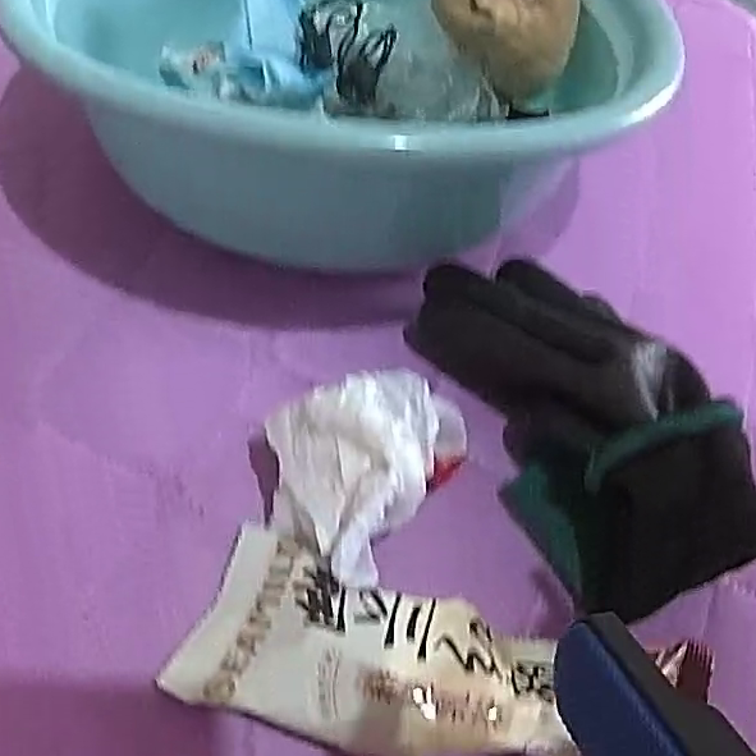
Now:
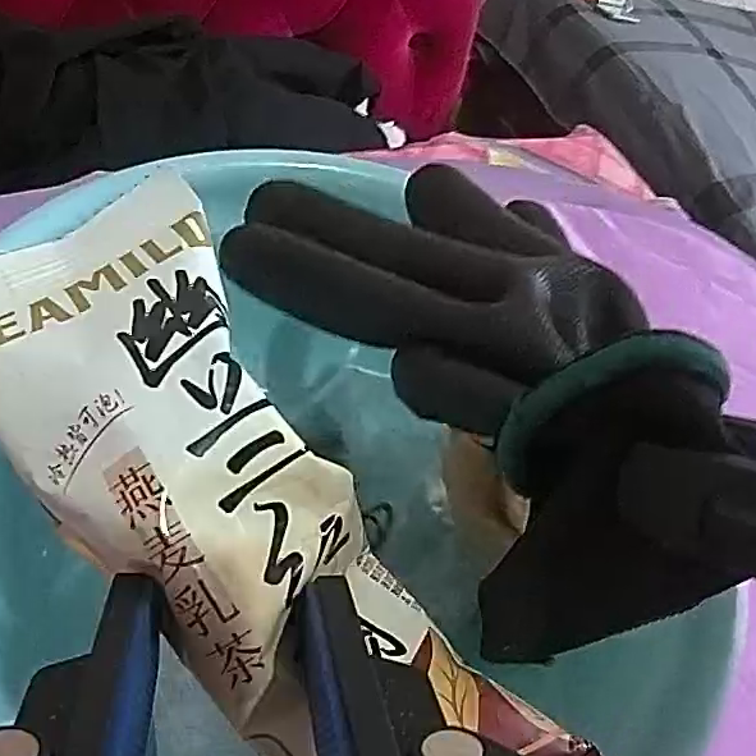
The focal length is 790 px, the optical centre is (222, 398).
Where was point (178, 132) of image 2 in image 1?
out of view
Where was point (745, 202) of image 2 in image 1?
out of view
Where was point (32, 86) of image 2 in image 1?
out of view
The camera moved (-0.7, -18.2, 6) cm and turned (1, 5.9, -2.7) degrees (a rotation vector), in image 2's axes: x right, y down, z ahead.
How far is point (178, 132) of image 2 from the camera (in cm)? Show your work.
In image 1: out of view, so can't triangulate
Depth by eye ≈ 72.6 cm
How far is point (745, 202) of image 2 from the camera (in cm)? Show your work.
In image 1: out of view, so can't triangulate
Depth by eye ≈ 84.1 cm
